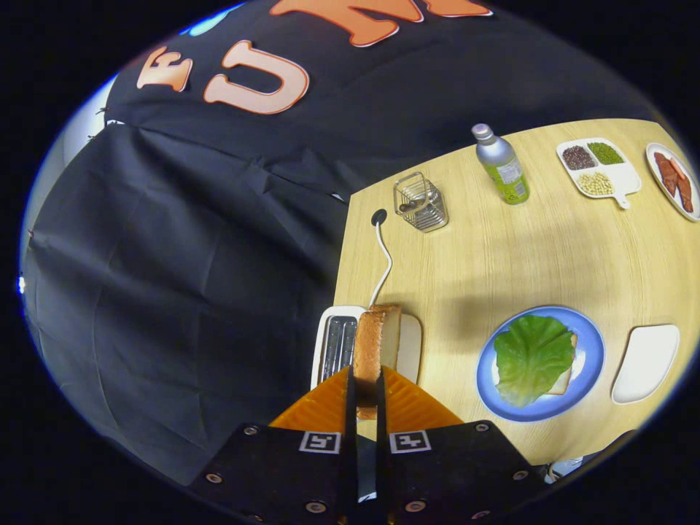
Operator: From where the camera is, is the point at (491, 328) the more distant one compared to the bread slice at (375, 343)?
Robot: yes
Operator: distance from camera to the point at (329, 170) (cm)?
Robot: 94.2cm
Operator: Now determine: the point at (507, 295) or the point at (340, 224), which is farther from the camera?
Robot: the point at (340, 224)
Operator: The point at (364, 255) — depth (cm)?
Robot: 64.9cm
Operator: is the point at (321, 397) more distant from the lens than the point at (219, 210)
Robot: no
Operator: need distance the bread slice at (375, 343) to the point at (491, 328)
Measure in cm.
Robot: 30.2cm
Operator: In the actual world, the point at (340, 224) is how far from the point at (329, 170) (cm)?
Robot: 29.9cm
